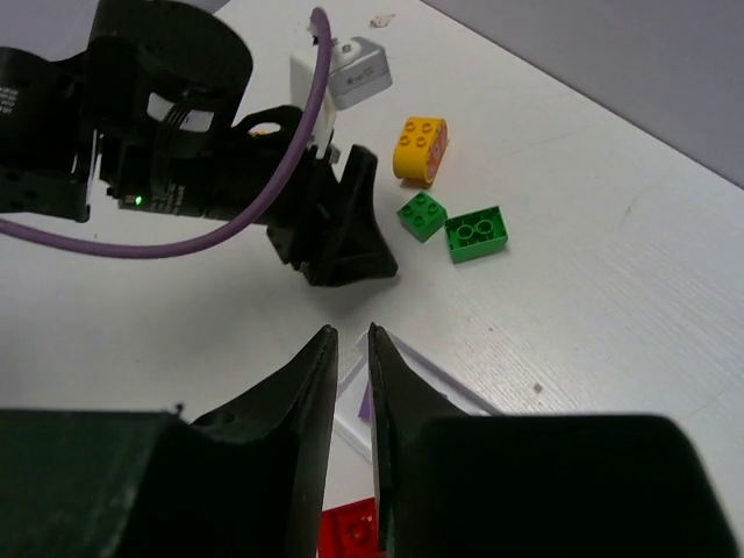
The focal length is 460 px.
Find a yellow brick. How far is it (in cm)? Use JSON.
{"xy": [422, 142], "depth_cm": 40.0}
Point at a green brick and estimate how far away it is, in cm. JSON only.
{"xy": [477, 235], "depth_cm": 37.7}
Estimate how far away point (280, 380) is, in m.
0.097
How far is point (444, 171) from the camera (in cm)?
43.2
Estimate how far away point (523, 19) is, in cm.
43.5
